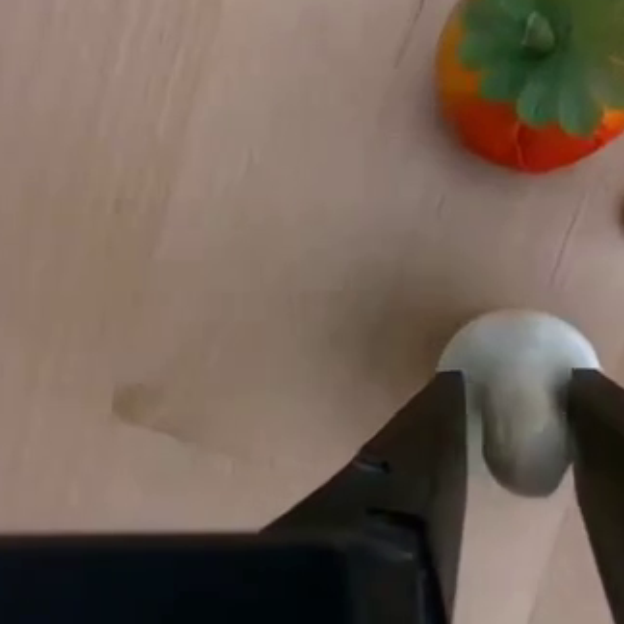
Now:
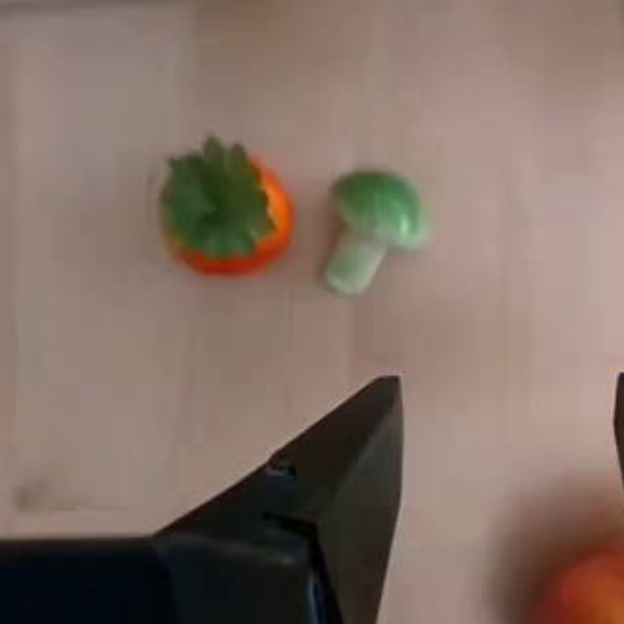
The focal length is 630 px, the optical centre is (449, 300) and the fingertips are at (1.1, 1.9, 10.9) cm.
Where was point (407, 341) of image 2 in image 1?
out of view
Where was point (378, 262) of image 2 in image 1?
out of view
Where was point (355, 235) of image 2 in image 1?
out of view
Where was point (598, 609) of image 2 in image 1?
out of view
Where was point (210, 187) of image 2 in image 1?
[548, 5]
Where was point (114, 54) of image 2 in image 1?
out of view
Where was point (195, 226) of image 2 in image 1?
[510, 62]
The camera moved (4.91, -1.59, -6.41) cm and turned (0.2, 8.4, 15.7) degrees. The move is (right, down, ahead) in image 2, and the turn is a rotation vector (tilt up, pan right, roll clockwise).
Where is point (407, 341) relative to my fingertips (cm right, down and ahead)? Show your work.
In image 1: out of view, so can't triangulate
Depth by eye ≈ 19.7 cm
Right of the camera = (x − centre x) × depth / focal length = (407 − 449) × 19.7 / 630 = -1.3 cm
Down from the camera = (y − centre y) × depth / focal length = (341 − 300) × 19.7 / 630 = 1.3 cm
Offset = (right, down, depth) − fingertips = (-1.3, 1.3, 19.7) − (1.1, 1.9, 10.9) = (-2.4, -0.6, 8.8) cm
Between the fingers? no
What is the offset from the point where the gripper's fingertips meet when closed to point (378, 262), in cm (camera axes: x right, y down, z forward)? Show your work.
In image 1: out of view, so can't triangulate
Depth by eye ≈ 18.2 cm
Right of the camera = (x − centre x) × depth / focal length = (378 − 449) × 18.2 / 630 = -2.1 cm
Down from the camera = (y − centre y) × depth / focal length = (262 − 300) × 18.2 / 630 = -1.1 cm
Offset = (right, down, depth) − fingertips = (-2.1, -1.1, 18.2) − (1.1, 1.9, 10.9) = (-3.2, -3.0, 7.3) cm
Between the fingers? no
